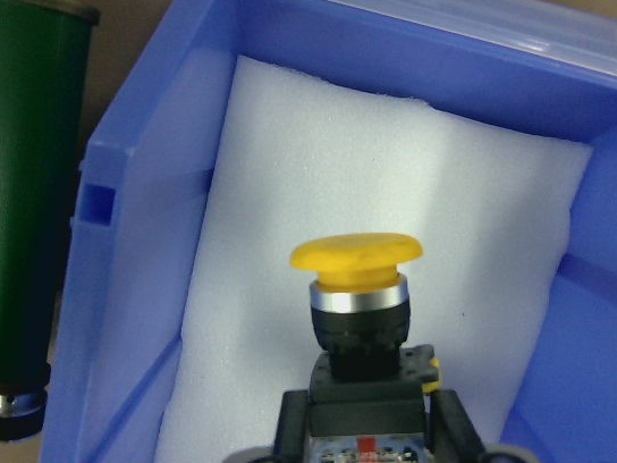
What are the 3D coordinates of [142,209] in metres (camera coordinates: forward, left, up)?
(0.159, 0.049, 0.007)

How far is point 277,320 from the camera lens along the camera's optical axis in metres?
0.26

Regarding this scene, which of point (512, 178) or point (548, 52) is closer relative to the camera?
point (548, 52)

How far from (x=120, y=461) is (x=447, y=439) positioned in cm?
12.3

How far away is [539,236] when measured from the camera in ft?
0.83

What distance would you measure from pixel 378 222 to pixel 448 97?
66mm

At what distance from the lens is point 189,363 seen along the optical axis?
10.29 inches

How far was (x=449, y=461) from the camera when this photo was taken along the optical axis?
0.13m

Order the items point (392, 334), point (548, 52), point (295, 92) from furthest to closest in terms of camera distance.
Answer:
point (295, 92) > point (548, 52) > point (392, 334)

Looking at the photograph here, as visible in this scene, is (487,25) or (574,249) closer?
(487,25)

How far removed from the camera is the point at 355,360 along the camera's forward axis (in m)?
0.15

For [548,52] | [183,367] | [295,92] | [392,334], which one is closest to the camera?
[392,334]

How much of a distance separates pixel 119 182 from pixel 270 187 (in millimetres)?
113

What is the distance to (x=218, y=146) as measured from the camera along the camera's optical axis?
0.24m

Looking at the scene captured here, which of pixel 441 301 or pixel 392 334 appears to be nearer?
pixel 392 334

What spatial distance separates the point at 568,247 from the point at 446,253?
59 mm

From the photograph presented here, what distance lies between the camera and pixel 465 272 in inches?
10.05

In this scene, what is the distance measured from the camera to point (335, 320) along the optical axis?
150 mm

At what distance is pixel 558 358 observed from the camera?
0.788 ft

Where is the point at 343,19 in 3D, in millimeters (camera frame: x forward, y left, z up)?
(204, -13, 82)

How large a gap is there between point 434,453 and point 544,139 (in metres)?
0.16

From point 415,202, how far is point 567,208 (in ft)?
0.24

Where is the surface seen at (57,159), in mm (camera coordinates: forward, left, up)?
(213, 100, 29)
